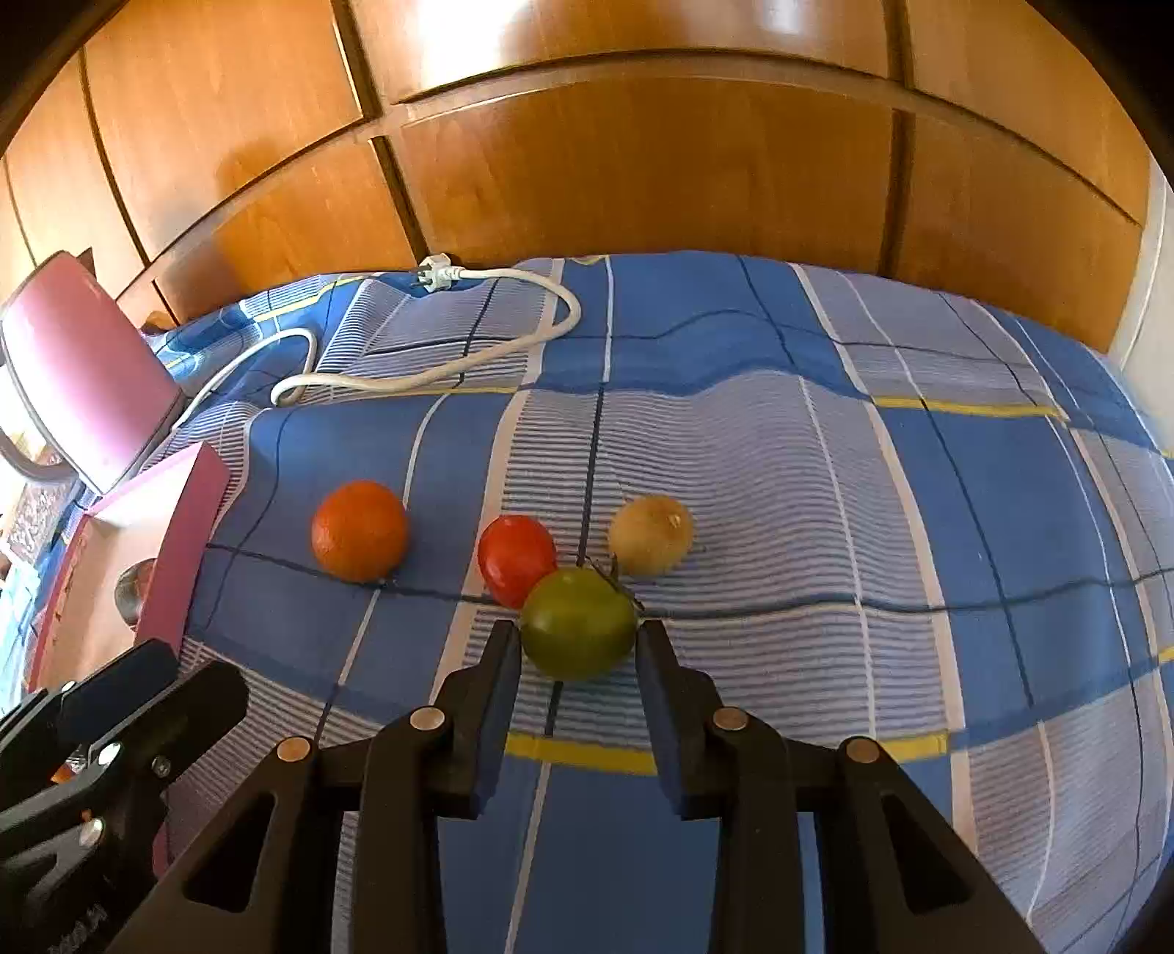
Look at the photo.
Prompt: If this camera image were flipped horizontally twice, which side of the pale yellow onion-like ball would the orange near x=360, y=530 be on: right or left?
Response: Left.

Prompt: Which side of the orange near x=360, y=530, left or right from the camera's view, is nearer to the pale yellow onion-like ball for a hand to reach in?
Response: Right.

